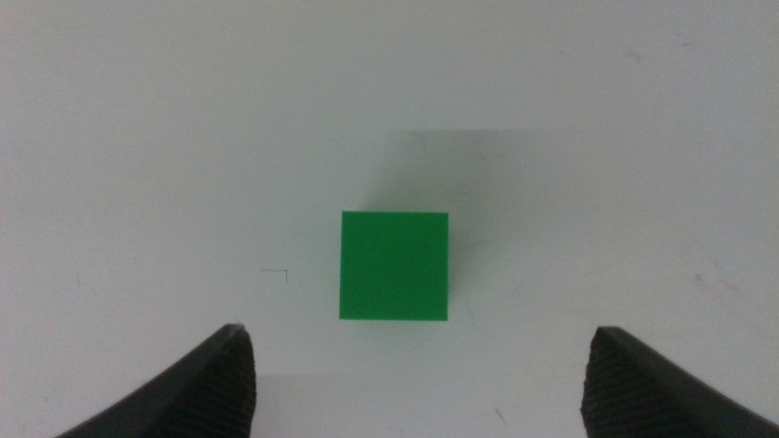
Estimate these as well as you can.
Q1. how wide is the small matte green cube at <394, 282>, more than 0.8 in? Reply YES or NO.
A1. YES

